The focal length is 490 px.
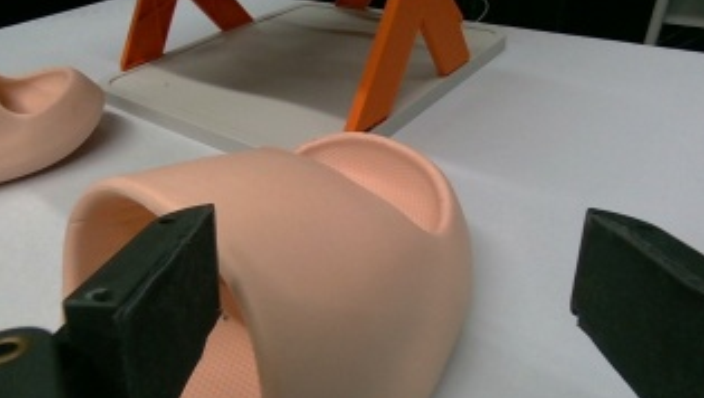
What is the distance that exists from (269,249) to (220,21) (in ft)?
1.291

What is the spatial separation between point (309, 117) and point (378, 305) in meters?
0.200

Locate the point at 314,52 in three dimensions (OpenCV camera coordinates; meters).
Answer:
(-0.032, -0.122, 0.405)

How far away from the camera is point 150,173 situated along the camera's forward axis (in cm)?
12.9

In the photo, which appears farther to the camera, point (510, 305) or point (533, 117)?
point (533, 117)

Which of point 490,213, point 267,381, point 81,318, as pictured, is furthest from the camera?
point 490,213

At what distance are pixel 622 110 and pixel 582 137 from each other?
0.159 feet

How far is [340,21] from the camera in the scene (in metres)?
0.473

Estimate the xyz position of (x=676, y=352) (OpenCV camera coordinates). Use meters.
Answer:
(0.046, 0.022, 0.069)

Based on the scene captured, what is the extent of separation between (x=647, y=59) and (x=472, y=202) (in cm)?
24.2

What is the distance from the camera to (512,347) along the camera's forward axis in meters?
0.172

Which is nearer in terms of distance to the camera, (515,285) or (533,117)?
(515,285)

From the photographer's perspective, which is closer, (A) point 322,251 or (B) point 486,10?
(A) point 322,251

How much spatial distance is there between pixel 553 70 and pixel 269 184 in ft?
1.011

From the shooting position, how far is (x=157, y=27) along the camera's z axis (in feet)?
1.329

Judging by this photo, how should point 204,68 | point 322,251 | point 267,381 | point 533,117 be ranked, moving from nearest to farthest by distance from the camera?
1. point 267,381
2. point 322,251
3. point 533,117
4. point 204,68

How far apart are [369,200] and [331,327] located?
4.8 cm

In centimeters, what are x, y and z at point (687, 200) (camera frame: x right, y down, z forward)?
(16.1, 0.1, 23.2)

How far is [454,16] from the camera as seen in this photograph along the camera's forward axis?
32.0 centimetres

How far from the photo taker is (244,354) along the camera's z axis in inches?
6.93

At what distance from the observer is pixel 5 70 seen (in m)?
0.450

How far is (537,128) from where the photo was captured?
0.299 meters

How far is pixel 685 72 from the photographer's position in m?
0.351
